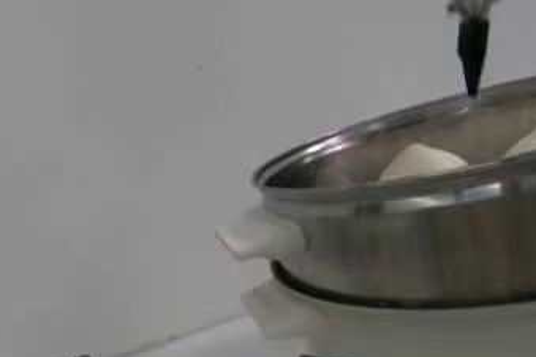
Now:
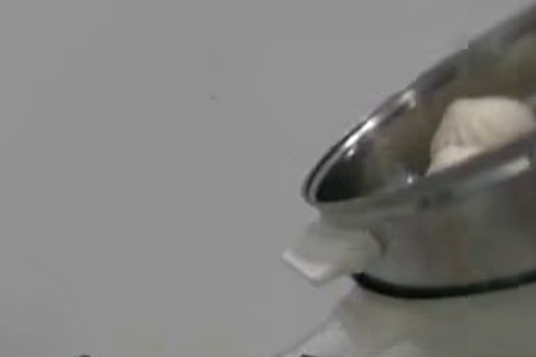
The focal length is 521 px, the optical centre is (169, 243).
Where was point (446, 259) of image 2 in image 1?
[359, 269]
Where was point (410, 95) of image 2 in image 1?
[377, 126]
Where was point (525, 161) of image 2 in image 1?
[452, 198]
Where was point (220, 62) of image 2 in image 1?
[218, 39]
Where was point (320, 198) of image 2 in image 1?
[267, 184]
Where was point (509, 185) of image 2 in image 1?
[433, 214]
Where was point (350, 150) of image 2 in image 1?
[308, 157]
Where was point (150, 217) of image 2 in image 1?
[103, 164]
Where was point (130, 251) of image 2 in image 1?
[72, 190]
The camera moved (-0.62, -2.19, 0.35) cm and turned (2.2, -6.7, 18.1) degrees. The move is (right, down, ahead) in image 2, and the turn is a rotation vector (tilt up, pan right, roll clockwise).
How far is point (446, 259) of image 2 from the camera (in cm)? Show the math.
Same point in image 1: (359, 269)
Lens distortion: small
Corrected for the turn = (359, 269) rotated by (-2.2, 6.7, -18.1) degrees = (432, 217)
Parallax in y = 217 - 259 = -42 px
Pixels from centre = 217 - 243 = -26 px
Depth = (focal length · move down - pixels from centre · move ahead) / parallax = (521 · (-2.19) - (-26) · 0.35) / (-42) = (-1140.99 - (-9.1)) / (-42) = -1131.89 / (-42) = 26.9 cm
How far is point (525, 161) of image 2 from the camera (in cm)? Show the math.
Same point in image 1: (452, 198)
Lens distortion: small
Corrected for the turn = (452, 198) rotated by (-2.2, 6.7, -18.1) degrees = (506, 114)
Parallax in y = 114 - 161 = -47 px
Pixels from centre = 114 - 243 = -129 px
Depth = (focal length · move down - pixels from centre · move ahead) / parallax = (521 · (-2.19) - (-129) · 0.35) / (-47) = (-1140.99 - (-45.15)) / (-47) = -1095.84 / (-47) = 23.3 cm
